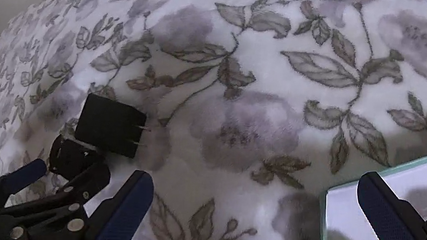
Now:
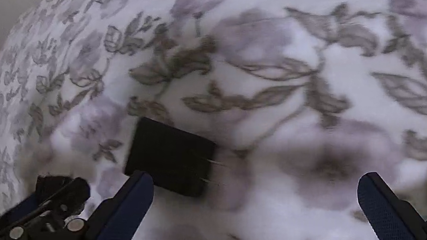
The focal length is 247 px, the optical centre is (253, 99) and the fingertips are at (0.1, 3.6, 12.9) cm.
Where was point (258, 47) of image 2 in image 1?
[185, 36]
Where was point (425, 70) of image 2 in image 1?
[338, 46]
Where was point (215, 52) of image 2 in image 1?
[153, 43]
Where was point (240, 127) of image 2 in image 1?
[163, 100]
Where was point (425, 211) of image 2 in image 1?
[329, 179]
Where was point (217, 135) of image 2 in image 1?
[147, 108]
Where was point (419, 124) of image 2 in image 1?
[325, 95]
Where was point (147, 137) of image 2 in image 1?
[93, 108]
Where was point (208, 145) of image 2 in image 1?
[140, 116]
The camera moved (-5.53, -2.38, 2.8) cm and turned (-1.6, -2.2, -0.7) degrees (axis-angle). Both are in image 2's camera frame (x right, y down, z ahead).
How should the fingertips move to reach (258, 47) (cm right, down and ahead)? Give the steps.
Same point in image 1: (185, 36)
Lens distortion: small
Without the rotation = (185, 36) rotated by (1.6, 2.2, 0.7) degrees = (195, 28)
Disparity in x = 195 - 258 = -63 px
Pixels from centre = 195 - 253 = -58 px
Depth = (focal length · move right - pixels from centre · move ahead) / disparity = (247 · (-5.53) - (-58) · 2.8) / (-63) = (-1365.91 - (-162.4)) / (-63) = -1203.51 / (-63) = 19.1 cm
Right of the camera ≈ 0.4 cm
Down from the camera ≈ -4.2 cm
Offset = (right, down, depth) - fingertips = (0.4, -4.2, 19.1) - (0.1, 3.6, 12.9) = (0.3, -7.8, 6.2) cm
If I closed now, would that point be between the fingertips? no
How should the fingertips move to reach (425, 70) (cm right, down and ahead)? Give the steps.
Same point in image 1: (338, 46)
Lens distortion: too large to triangulate
Depth by eye ≈ 15.1 cm
Right of the camera ≈ 13.0 cm
Down from the camera ≈ -2.2 cm
Offset = (right, down, depth) - fingertips = (13.0, -2.2, 15.1) - (0.1, 3.6, 12.9) = (12.9, -5.8, 2.2) cm
If I closed now, would that point be between the fingertips? no
